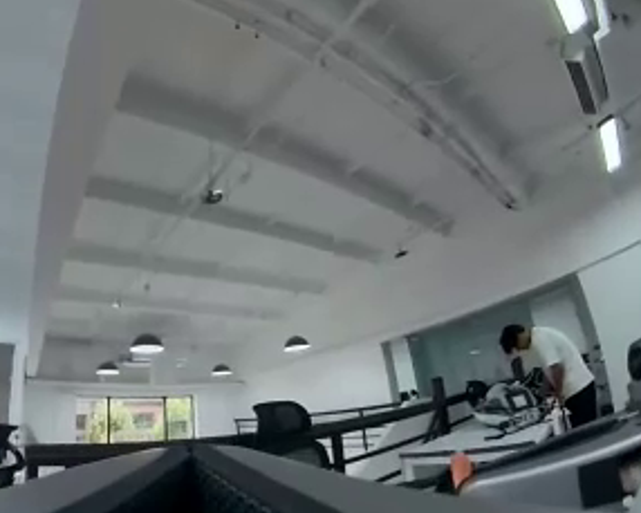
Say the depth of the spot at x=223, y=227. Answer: 473cm from the camera.
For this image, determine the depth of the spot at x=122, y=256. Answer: Estimated at 463cm.
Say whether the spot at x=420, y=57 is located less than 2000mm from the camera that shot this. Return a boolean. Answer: false
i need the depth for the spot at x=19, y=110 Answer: Its depth is about 214cm.
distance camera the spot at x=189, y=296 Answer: Somewhere near 638cm.
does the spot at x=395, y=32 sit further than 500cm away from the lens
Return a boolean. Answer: false
